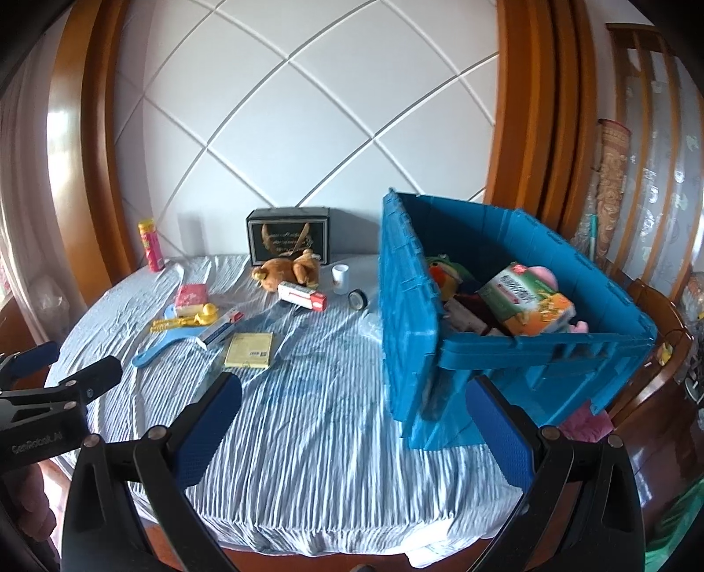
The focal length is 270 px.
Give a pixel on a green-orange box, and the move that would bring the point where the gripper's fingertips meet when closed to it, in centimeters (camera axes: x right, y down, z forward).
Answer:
(526, 299), offset (22.6, -3.3, 17.1)

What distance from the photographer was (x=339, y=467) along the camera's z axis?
14.67 inches

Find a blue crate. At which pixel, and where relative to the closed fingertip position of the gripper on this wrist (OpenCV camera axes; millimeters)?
(519, 352), offset (154, 15, 83)

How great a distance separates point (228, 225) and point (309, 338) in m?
0.61

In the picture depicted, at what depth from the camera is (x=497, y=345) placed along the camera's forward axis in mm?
209

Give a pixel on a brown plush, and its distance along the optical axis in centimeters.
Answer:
(288, 269), 72.2 centimeters

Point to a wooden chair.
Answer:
(656, 352)

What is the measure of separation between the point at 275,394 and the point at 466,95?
1090 mm

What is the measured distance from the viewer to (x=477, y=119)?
753 millimetres

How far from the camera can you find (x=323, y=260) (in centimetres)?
91.0

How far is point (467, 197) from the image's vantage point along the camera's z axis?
0.93m

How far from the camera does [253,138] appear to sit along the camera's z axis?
0.77 metres

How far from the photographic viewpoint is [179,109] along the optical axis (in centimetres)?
65.0

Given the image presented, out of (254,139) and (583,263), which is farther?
(254,139)

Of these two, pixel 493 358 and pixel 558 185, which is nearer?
pixel 493 358

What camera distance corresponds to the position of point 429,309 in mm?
228

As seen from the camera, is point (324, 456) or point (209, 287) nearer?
point (324, 456)

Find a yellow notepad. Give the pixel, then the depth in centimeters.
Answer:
(249,349), 57.2 centimeters

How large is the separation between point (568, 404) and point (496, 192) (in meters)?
0.77

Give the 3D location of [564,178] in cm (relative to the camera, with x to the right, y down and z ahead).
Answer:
(82.5, -46.1, 72.9)

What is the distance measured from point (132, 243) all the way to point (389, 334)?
3.829ft

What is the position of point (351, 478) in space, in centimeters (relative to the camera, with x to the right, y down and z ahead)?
(-0.1, 28.5, 35.7)
